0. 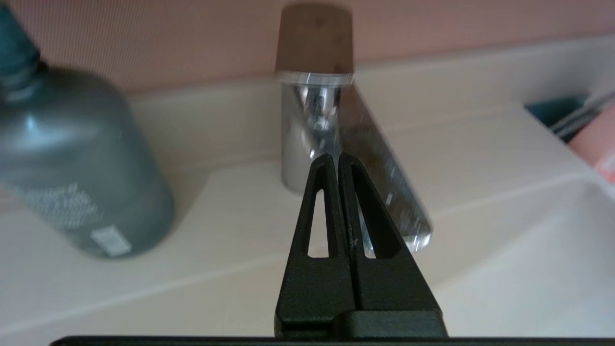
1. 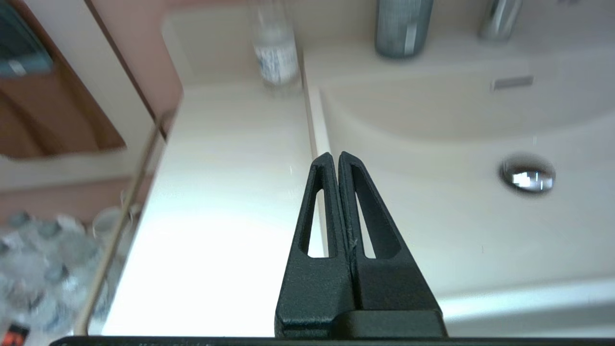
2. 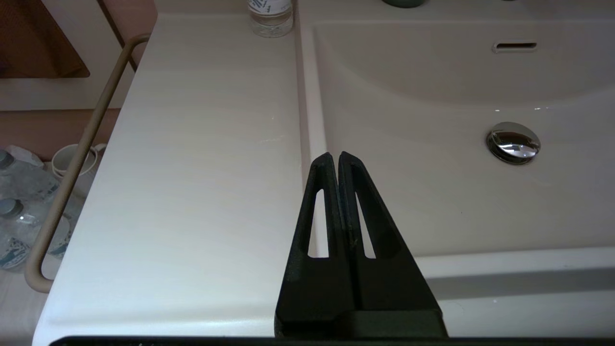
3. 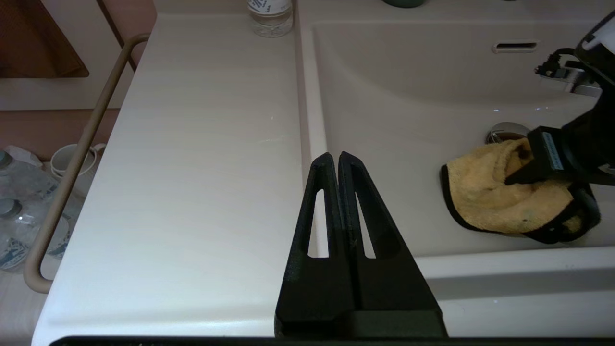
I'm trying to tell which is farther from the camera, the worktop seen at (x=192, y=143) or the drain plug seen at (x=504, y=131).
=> The drain plug
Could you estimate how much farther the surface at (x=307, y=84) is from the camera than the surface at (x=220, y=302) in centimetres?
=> 9.1 cm
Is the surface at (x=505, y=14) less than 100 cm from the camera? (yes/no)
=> Yes
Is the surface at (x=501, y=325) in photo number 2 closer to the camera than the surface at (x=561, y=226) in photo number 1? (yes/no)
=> Yes
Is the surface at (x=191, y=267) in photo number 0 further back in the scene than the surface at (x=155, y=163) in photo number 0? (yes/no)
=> Yes
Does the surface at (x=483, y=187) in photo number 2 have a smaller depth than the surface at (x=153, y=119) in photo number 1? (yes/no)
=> Yes
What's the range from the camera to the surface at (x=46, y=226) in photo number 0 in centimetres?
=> 28.3 cm
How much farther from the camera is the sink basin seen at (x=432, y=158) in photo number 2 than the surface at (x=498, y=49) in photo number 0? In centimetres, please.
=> 9.9 cm
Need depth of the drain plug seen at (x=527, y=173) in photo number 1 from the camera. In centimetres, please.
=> 43.8 cm
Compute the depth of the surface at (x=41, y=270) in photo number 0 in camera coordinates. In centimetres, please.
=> 25.8 cm
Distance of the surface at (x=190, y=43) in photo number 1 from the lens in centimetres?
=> 51.2 cm
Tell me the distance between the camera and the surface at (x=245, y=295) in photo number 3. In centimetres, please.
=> 24.7 cm
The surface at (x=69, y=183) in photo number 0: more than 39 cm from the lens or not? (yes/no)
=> No
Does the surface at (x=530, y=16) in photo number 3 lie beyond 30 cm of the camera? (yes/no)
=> Yes
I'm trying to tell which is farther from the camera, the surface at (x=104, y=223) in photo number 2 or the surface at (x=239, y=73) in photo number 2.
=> The surface at (x=239, y=73) in photo number 2
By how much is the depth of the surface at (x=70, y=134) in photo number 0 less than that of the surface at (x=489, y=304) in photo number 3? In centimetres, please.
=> 9.7 cm
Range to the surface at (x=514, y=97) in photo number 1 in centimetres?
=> 47.3 cm
